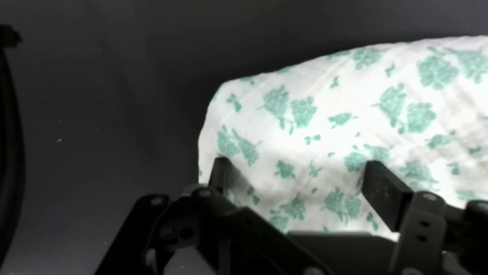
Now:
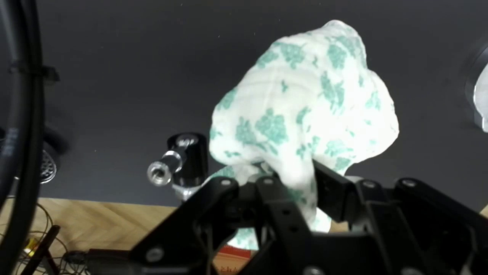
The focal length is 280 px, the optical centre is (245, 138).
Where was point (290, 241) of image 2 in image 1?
on the gripper
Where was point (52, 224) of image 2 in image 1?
out of view
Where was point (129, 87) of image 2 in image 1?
out of view
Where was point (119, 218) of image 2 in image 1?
out of view
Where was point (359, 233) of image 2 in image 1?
on the gripper
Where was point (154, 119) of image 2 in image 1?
out of view
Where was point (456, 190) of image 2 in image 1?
out of view
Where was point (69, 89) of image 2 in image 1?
out of view
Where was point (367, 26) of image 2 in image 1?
out of view
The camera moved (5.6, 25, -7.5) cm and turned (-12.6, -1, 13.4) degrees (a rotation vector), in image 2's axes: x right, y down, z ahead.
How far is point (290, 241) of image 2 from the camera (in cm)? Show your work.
Same point in image 1: it moves with the camera, so can't triangulate
Depth ≈ 8.2 cm
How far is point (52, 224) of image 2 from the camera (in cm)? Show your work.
Same point in image 1: out of view, so can't triangulate
Depth ≈ 185.5 cm
